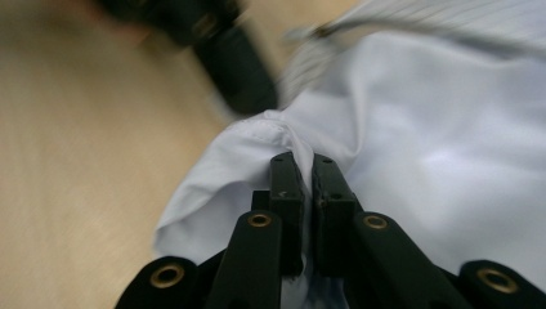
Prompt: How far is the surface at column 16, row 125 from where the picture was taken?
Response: 14.6 centimeters.

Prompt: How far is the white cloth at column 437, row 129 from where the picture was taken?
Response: 14.5 centimeters.

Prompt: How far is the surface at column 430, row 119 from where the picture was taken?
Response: 14.6 centimeters.

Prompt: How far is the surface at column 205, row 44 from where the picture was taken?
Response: 10.8 centimeters.

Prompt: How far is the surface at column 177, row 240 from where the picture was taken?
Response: 10.4 centimeters.

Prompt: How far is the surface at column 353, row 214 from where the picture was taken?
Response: 7.3 centimeters.

